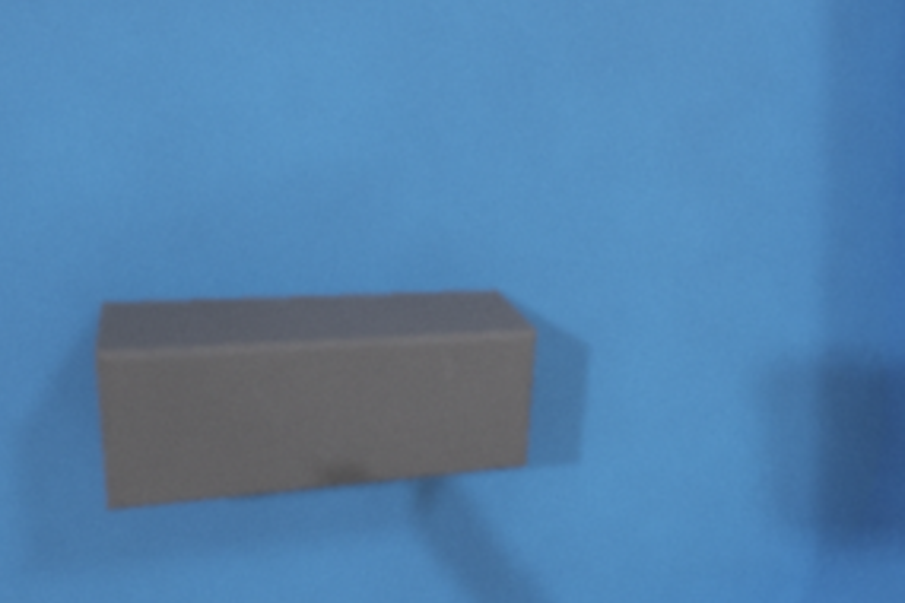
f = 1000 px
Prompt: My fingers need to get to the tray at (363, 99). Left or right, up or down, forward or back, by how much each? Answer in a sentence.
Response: 33 millimetres left, 27 millimetres up and 103 millimetres forward to get there.

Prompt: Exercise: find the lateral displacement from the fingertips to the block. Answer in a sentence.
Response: It comes to 39 millimetres left.

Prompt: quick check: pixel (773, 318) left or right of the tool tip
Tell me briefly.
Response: Right, judging by the image.

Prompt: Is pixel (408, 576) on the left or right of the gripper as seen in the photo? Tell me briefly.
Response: Confirmed: left.

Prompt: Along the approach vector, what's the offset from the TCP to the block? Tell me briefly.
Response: Roughly 71 millimetres ahead of the tips.

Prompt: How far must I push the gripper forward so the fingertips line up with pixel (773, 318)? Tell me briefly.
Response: 137 millimetres ahead.

